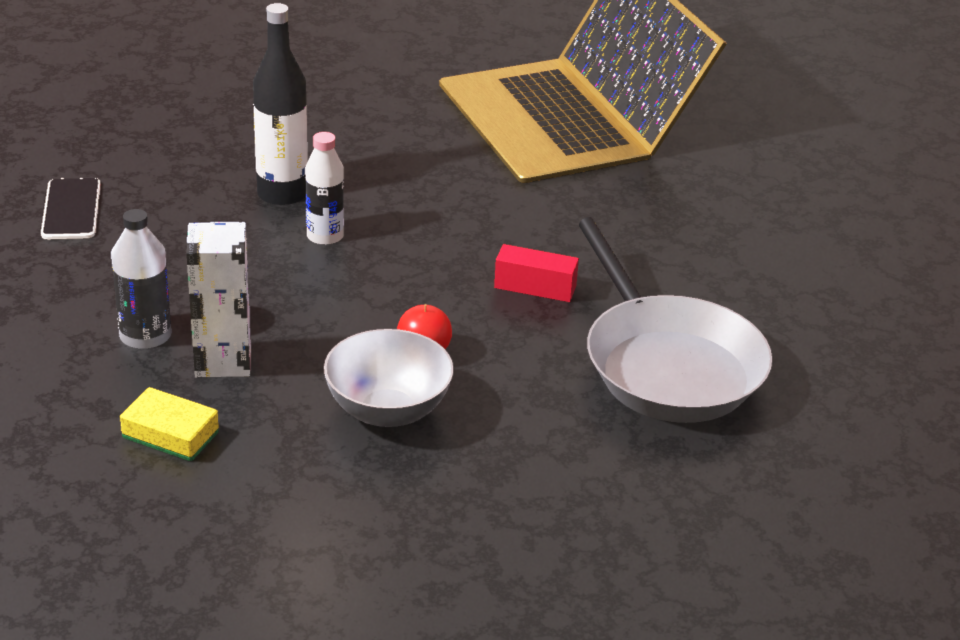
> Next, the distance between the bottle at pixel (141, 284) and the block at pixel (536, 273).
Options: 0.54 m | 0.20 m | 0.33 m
0.54 m
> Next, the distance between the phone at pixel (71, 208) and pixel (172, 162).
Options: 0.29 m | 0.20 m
0.20 m
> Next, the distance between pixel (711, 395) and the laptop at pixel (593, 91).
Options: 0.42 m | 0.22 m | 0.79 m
0.79 m
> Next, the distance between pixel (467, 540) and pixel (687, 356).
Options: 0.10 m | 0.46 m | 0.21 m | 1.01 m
0.46 m
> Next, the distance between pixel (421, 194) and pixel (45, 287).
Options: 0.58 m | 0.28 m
0.58 m
